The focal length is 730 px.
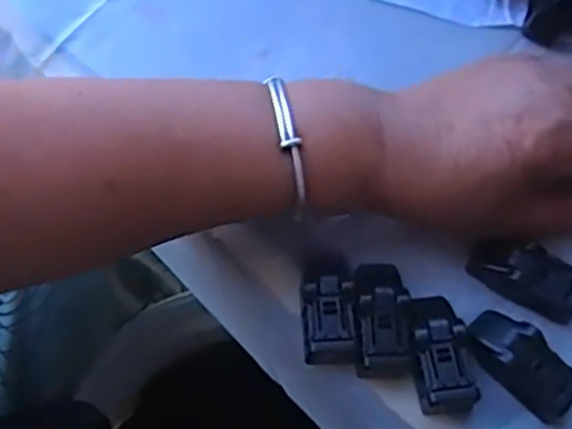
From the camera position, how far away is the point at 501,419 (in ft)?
1.007

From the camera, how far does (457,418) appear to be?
12.06 inches

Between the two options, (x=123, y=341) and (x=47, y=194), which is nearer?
(x=47, y=194)

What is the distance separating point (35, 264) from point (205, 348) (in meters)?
0.390

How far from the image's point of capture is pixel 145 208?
0.921 ft

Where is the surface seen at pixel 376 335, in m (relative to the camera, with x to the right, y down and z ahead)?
(0.038, 0.051, 0.308)

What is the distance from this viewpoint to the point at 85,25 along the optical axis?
1.254ft

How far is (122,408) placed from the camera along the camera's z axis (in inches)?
24.87

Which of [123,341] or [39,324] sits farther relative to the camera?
[123,341]

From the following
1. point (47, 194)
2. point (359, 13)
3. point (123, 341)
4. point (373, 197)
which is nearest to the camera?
point (47, 194)

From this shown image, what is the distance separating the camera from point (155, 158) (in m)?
0.273

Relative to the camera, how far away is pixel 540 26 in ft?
1.245

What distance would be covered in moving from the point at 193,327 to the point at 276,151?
343 millimetres

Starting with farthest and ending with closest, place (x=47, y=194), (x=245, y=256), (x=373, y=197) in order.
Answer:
(x=245, y=256) → (x=373, y=197) → (x=47, y=194)

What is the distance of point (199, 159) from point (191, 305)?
28.4 centimetres

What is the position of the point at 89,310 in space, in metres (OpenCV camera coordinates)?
(-0.123, 0.060, 0.454)

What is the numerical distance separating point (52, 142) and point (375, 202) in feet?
0.425

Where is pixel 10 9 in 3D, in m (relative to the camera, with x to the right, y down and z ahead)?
(-0.149, -0.111, 0.391)

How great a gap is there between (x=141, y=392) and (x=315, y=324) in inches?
15.06

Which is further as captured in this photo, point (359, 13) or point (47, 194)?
point (359, 13)

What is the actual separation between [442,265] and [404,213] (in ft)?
0.147

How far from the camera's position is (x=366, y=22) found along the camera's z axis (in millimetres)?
387

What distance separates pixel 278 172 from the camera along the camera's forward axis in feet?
0.944
